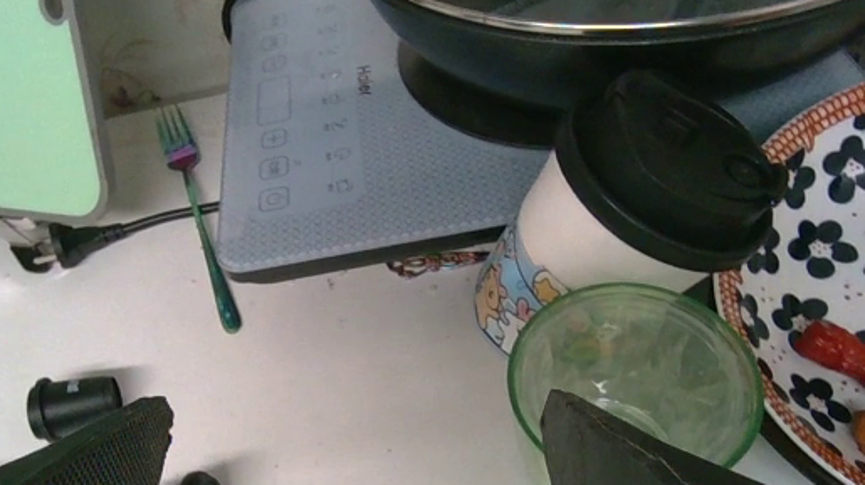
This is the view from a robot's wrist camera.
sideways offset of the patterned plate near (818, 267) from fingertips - Right by 8.4 inches.
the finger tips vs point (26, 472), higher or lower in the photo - Higher.
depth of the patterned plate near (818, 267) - 11.5 inches.
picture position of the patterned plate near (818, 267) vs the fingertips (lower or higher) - Higher.
